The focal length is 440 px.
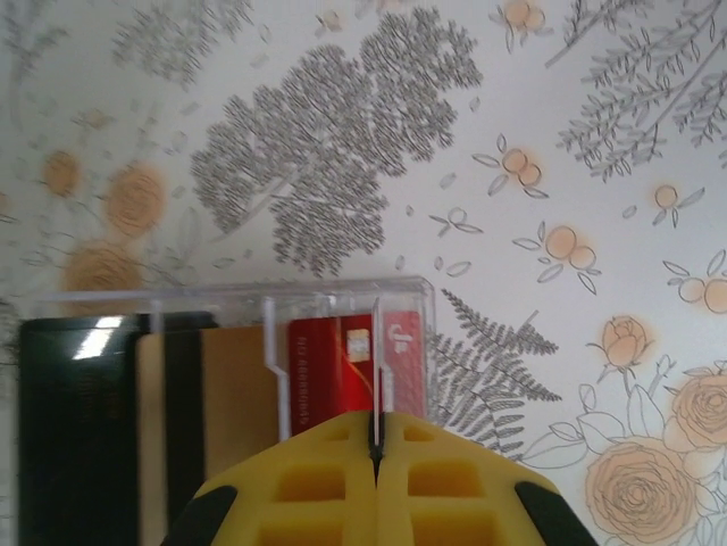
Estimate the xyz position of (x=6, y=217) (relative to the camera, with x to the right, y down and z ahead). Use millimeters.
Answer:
(-167, -26, 203)

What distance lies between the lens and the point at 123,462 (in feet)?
0.39

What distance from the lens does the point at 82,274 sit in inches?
7.77

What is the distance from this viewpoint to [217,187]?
0.628 feet

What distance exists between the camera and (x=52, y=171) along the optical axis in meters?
0.20

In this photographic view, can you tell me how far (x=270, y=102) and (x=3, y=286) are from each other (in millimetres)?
149

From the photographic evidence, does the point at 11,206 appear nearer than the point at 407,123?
No

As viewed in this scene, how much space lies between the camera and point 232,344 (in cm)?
12.9

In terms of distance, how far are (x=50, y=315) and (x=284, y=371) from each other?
0.453ft

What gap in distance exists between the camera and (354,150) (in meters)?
0.18

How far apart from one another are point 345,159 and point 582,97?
98mm

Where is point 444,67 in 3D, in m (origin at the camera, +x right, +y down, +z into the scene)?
(0.032, -0.085, 0.182)

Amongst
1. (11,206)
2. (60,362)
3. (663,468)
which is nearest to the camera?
(60,362)

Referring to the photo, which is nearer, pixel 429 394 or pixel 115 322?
pixel 115 322

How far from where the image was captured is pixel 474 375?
0.18m

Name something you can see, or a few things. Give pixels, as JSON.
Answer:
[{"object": "clear box", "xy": [233, 300]}]

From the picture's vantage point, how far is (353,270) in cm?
18.3

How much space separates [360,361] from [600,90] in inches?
5.66
